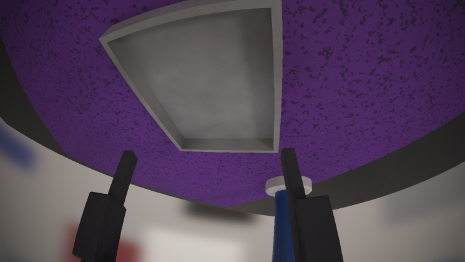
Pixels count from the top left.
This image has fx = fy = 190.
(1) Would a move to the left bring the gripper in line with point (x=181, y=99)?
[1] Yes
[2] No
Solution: [1] Yes
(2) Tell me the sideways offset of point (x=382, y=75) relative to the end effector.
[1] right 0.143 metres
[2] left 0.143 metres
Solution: [1] right 0.143 metres
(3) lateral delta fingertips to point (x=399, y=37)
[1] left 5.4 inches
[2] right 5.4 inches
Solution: [2] right 5.4 inches
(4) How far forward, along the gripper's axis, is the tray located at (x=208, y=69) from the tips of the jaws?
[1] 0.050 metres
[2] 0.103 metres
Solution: [1] 0.050 metres
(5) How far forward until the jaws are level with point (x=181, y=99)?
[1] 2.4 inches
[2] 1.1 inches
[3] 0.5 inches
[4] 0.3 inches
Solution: [1] 2.4 inches
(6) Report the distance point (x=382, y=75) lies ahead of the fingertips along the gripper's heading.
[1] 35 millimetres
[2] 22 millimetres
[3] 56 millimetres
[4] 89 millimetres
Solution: [1] 35 millimetres
